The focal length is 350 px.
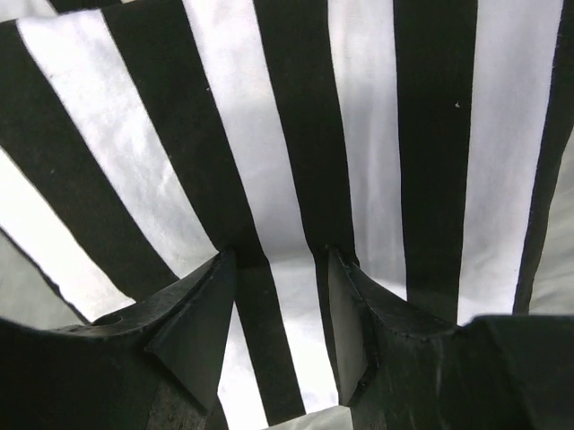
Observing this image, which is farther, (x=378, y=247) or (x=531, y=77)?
(x=378, y=247)

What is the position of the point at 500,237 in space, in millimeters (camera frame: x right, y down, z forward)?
(86, 10, 146)

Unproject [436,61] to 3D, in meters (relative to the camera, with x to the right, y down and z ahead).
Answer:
(0.047, -0.050, 0.115)

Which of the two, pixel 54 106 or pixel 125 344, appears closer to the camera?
pixel 125 344

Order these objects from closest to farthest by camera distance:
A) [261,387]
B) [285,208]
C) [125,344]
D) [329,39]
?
[125,344] < [329,39] < [285,208] < [261,387]

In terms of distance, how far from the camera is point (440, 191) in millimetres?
136

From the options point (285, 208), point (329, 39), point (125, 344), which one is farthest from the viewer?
point (285, 208)

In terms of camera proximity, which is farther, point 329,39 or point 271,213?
point 271,213

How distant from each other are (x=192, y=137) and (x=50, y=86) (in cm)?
4.8

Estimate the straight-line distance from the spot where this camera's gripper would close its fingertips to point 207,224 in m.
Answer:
0.034

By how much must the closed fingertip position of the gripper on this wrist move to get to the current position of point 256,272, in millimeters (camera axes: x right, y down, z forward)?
(-11, 7, 1)

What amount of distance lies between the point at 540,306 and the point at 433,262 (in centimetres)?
6.1

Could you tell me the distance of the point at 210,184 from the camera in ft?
0.435

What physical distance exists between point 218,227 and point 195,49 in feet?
0.211

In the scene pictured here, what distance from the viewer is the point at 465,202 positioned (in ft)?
0.455

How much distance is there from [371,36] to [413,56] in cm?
1.5

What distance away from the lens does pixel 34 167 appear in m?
0.126

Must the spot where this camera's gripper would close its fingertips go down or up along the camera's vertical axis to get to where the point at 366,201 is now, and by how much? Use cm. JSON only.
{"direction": "up", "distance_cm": 2.3}

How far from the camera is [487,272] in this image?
0.504 feet

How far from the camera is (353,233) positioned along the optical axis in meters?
0.144

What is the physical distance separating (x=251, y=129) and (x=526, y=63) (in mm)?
94

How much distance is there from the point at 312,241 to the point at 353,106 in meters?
0.055

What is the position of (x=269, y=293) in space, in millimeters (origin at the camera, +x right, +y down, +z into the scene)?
(-11, 35, 155)

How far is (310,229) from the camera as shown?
0.142 m

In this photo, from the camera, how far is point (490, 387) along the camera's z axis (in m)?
0.033

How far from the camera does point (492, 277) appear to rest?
15.5 centimetres

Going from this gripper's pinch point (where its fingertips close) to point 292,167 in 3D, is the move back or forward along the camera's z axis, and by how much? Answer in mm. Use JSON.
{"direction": "back", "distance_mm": 19}
